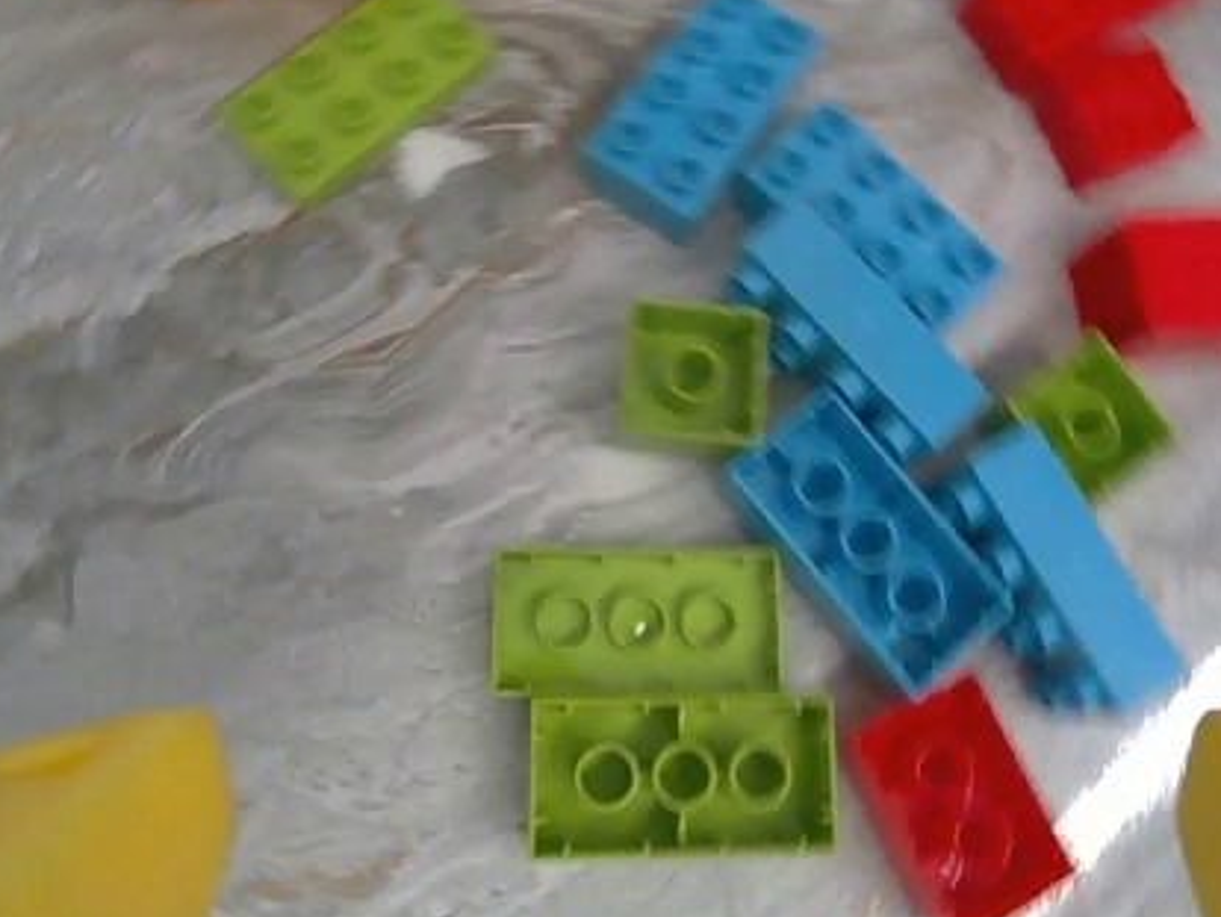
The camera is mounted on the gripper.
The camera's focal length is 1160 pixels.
Tell me if the green brick located at (629, 773) would slide into a 5 centimetres opening without touching the sides.
yes
Give the true size of the green brick located at (629, 773) along its longest axis.
It measures roughly 6.3 centimetres.
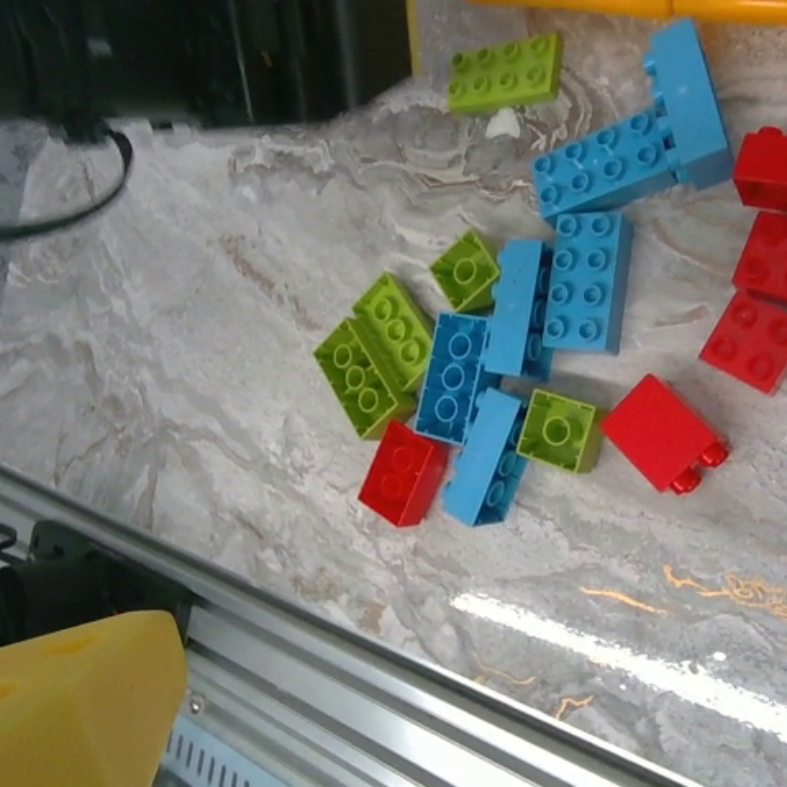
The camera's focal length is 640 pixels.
Tell me if the lime brick located at (517, 72) would slide into a 1 centimetre opening without touching the sides.
no
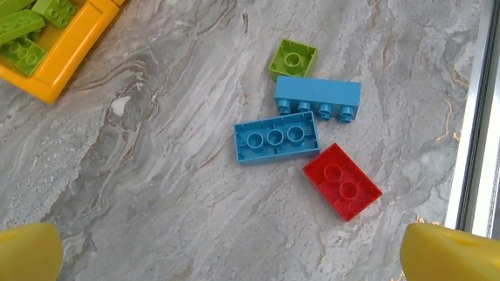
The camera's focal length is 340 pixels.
Tell me if the red lego located at (334, 173) would slide into a 1.5 centimetres opening without touching the sides.
no
